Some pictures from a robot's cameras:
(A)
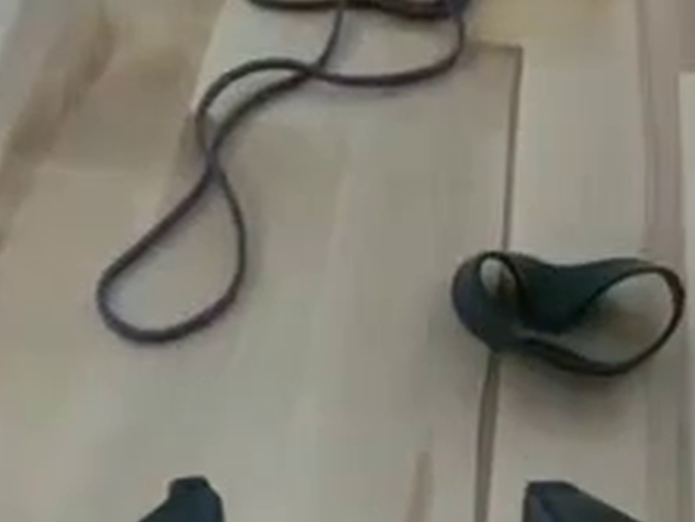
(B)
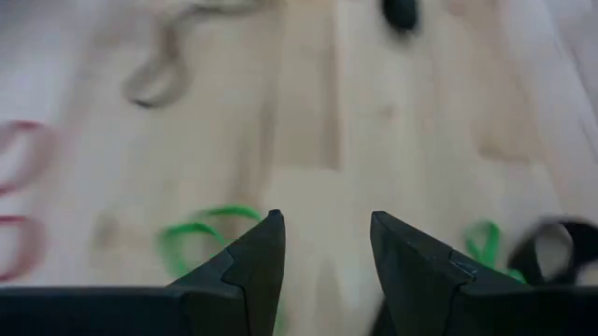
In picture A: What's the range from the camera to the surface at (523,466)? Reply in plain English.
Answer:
The z-distance from the camera to the surface at (523,466) is 8.6 inches.
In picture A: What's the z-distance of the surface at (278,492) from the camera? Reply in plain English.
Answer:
Judging by eye, the surface at (278,492) is 8.3 inches from the camera.
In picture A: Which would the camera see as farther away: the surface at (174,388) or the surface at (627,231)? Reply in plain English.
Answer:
Of the surface at (174,388) and the surface at (627,231), the more distant from the viewpoint is the surface at (627,231).
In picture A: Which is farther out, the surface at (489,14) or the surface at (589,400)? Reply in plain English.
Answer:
Of the surface at (489,14) and the surface at (589,400), the camera is farther from the surface at (489,14).
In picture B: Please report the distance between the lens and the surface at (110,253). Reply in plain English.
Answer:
Looking through the camera, the surface at (110,253) is about 6.1 inches away.
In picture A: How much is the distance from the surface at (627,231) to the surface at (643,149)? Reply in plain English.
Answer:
The straight-line distance between the surface at (627,231) and the surface at (643,149) is 1.1 inches.
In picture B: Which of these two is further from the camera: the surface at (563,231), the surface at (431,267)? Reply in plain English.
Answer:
Looking at the surface at (563,231) and the surface at (431,267), the one further back is the surface at (563,231).
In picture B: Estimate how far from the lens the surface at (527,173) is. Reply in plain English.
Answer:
The surface at (527,173) lies at roughly 7.2 inches from the camera.
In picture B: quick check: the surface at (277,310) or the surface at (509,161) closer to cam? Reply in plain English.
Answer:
Measured from the camera, the closer of the surface at (277,310) and the surface at (509,161) is the surface at (277,310).
